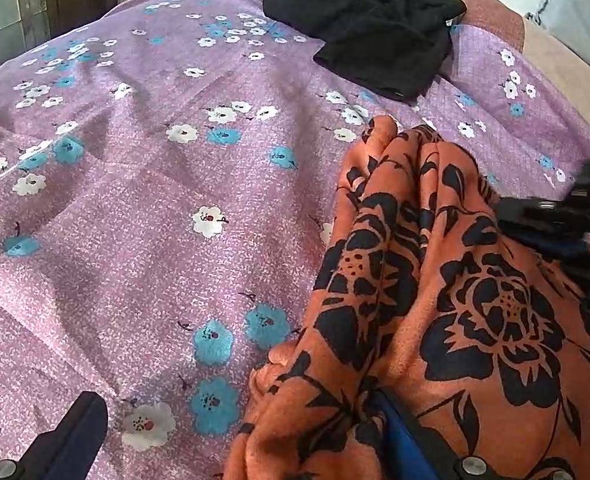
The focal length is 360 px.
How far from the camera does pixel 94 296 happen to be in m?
0.135

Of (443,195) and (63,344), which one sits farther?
(443,195)

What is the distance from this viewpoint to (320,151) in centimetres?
25.7

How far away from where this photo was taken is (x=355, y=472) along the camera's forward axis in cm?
7.6

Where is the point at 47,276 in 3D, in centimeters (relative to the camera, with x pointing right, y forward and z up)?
(-10.9, 13.0, -1.3)

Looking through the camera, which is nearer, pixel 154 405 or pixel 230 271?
pixel 154 405

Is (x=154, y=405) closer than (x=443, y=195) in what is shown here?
Yes

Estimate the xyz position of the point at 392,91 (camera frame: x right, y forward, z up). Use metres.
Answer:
(0.115, 0.369, 0.169)

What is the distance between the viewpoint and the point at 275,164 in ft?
0.720

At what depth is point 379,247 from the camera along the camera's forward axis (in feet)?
0.406

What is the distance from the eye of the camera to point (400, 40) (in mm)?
405

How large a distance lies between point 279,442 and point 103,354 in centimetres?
8.5

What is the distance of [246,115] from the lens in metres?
0.267

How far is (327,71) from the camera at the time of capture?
1.221 feet

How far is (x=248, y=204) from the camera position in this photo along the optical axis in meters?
0.193

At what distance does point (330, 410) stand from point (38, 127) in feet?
0.908

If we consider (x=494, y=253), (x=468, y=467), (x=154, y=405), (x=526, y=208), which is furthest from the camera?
(x=526, y=208)

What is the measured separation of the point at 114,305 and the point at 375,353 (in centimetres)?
10.7

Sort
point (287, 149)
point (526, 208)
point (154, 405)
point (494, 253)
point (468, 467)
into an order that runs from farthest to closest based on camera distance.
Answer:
point (287, 149), point (526, 208), point (494, 253), point (154, 405), point (468, 467)

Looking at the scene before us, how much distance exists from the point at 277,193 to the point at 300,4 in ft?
1.094

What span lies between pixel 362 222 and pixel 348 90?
0.888 ft

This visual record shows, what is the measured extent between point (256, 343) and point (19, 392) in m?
0.101

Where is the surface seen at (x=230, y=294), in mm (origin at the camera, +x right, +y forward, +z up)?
(-28, 153, -24)
